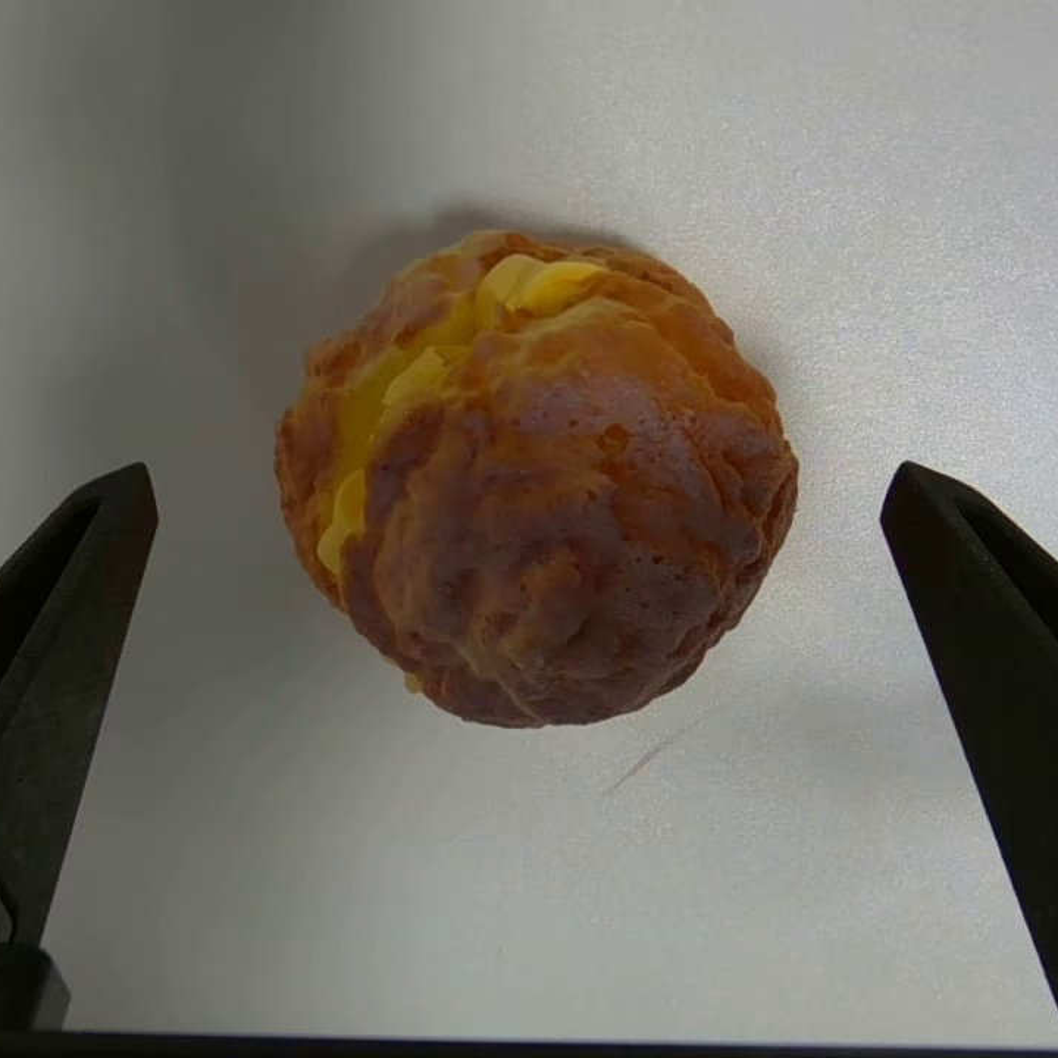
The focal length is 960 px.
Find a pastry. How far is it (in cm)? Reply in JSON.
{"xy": [544, 485], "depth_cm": 11.6}
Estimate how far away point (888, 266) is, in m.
0.160
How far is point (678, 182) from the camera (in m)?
0.161
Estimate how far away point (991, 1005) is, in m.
0.190
